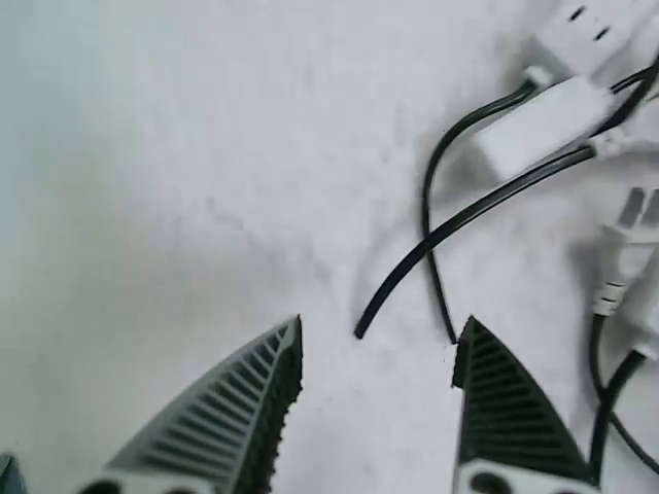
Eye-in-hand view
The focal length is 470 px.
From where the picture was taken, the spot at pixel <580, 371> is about eighteen centimetres away.
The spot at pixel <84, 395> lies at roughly twenty-two centimetres from the camera.
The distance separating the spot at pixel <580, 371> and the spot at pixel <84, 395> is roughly twenty-one centimetres.
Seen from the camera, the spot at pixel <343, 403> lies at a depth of twenty centimetres.
